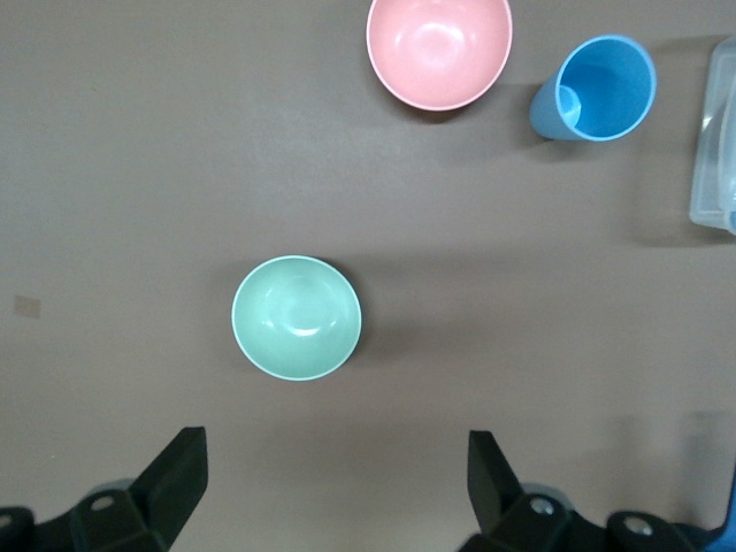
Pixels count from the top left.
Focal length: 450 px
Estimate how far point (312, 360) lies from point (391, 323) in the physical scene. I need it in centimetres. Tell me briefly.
distance from point (391, 323) to point (312, 360) is roughly 10.0 centimeters
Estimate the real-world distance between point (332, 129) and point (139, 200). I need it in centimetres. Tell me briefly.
The actual distance between point (332, 129) and point (139, 200) is close to 23.0 centimeters.
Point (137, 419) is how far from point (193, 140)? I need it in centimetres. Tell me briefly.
A string stretched from point (193, 140) to point (137, 419) would measure 34.3 centimeters.
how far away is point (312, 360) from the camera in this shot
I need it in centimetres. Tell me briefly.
Along the camera's viewing axis, point (312, 360) is 50.2 centimeters out.
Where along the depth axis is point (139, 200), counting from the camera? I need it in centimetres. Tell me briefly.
Point (139, 200) has a depth from the camera of 49.4 centimeters.
